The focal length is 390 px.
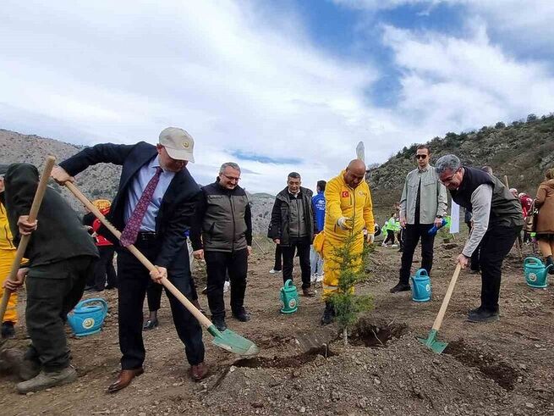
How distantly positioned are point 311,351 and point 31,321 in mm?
2349

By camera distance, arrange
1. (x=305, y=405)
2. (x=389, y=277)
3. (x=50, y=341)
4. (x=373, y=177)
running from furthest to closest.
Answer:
(x=373, y=177) → (x=389, y=277) → (x=50, y=341) → (x=305, y=405)

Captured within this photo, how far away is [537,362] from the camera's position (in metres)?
3.20

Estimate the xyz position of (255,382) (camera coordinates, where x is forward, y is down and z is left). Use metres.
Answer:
(2.86, 1.29, 0.16)

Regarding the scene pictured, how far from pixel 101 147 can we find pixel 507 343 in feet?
13.2

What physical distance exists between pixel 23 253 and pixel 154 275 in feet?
3.74

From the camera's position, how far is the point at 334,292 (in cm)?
383

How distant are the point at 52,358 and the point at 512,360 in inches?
151

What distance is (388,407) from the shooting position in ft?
8.69

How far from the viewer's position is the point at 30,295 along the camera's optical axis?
3.11 meters

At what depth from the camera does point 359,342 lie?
4.02 metres

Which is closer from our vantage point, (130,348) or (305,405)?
(305,405)

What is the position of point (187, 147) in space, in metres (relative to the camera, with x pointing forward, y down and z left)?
(3.00, -0.46, 0.68)

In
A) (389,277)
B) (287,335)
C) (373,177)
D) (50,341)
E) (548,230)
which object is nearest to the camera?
(50,341)

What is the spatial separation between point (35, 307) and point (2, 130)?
7654cm

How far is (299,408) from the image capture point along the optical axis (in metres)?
2.64

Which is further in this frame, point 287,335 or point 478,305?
point 478,305

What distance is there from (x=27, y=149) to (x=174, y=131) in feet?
225

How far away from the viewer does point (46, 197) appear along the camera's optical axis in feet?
10.9

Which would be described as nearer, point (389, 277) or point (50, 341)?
point (50, 341)

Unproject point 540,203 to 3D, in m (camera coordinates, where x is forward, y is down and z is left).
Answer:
(6.31, -0.07, -4.44)

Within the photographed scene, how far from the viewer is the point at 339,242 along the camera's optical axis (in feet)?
14.7

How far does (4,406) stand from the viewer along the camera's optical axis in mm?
2973
